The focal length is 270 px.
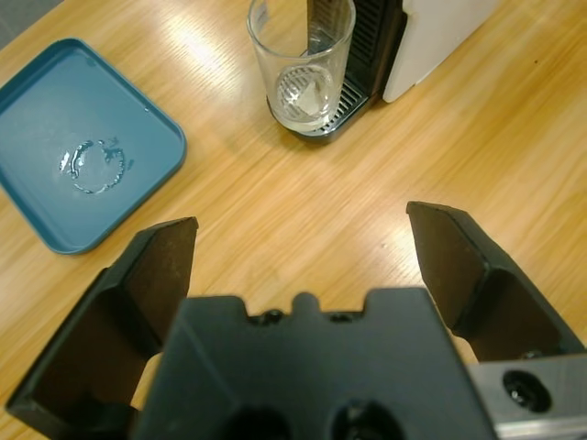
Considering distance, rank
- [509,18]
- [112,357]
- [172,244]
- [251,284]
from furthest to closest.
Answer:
[509,18], [251,284], [172,244], [112,357]

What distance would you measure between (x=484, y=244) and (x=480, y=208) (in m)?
0.22

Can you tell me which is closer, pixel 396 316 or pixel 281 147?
pixel 396 316

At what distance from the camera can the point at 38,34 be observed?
0.33m

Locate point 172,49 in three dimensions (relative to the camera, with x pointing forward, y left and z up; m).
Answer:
(0.313, 0.147, 0.217)

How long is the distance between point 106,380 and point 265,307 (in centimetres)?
18.1

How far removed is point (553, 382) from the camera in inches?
1.80

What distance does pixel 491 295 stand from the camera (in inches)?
2.94

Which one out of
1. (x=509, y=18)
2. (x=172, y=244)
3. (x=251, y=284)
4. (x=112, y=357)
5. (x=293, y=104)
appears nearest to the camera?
(x=112, y=357)

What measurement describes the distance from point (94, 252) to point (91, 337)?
0.815 ft

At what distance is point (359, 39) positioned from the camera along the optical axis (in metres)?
0.22

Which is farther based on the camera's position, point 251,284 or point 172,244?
point 251,284

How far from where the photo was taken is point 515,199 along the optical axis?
25.8cm

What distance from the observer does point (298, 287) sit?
24.9cm

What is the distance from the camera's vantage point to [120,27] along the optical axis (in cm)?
32.5

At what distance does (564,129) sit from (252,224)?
1.091 feet

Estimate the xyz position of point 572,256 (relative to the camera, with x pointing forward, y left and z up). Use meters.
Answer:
(0.245, -0.251, -0.017)

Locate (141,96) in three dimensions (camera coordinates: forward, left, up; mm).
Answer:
(288, 168, 150)

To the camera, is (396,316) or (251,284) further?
(251,284)

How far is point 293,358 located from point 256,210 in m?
0.23

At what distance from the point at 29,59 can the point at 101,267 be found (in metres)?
0.30

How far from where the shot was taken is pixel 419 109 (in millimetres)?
283

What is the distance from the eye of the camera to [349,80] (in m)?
0.26
